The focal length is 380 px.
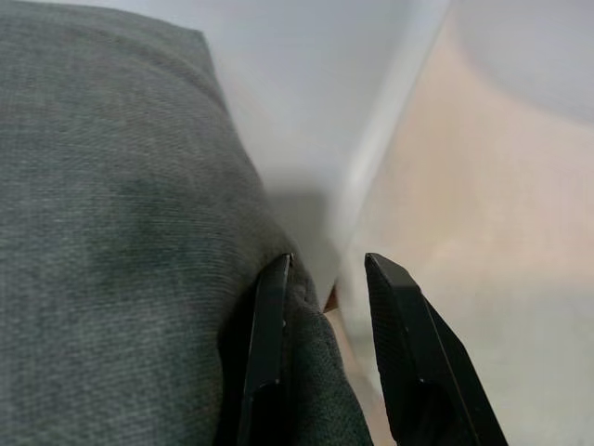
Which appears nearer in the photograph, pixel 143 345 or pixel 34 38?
pixel 143 345

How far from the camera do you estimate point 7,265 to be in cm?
6.3

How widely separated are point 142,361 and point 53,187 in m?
0.037

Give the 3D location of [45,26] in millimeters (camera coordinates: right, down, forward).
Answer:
(-76, -58, 113)

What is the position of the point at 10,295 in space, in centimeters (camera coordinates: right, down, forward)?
(-4.7, 1.2, 6.1)

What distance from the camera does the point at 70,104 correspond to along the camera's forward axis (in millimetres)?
88

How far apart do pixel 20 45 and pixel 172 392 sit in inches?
3.93

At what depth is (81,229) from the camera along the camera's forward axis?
6.8cm

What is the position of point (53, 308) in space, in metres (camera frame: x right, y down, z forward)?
(-0.040, 0.015, 0.062)

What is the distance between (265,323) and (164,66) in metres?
0.102

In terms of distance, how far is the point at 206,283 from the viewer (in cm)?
7.4

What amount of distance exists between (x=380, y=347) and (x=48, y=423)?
6.8cm

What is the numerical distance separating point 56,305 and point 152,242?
0.062 ft

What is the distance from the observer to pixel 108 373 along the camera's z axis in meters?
0.060

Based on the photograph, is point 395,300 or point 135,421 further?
point 395,300

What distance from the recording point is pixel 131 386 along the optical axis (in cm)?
6.0

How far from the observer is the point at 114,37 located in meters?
0.127

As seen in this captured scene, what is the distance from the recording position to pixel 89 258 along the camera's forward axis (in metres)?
0.067

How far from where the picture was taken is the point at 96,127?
0.085 meters

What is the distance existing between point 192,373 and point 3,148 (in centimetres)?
5.8

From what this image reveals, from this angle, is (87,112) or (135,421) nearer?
(135,421)
